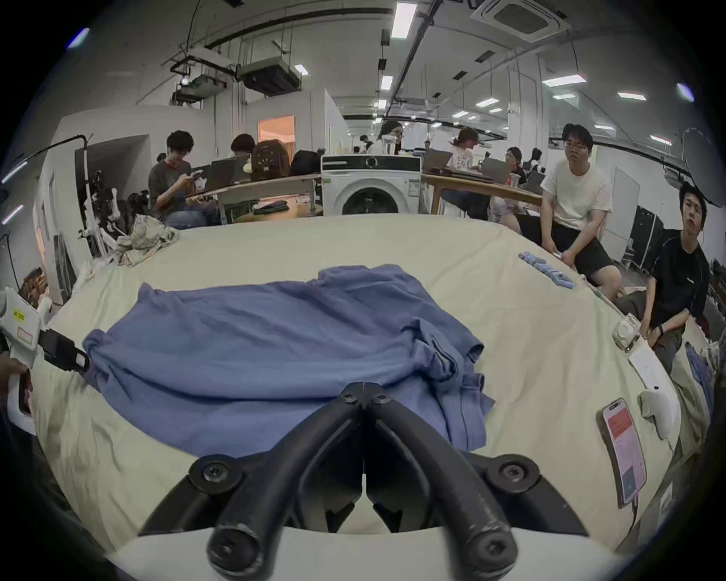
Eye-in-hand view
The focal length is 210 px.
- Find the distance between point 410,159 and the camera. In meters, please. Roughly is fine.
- 1.07 metres.
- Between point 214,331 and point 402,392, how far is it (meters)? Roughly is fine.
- 0.28 metres.
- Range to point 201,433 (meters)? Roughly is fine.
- 0.14 metres.
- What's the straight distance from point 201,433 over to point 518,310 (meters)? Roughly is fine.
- 0.49 metres.
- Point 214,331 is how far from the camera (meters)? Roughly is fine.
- 0.27 metres.
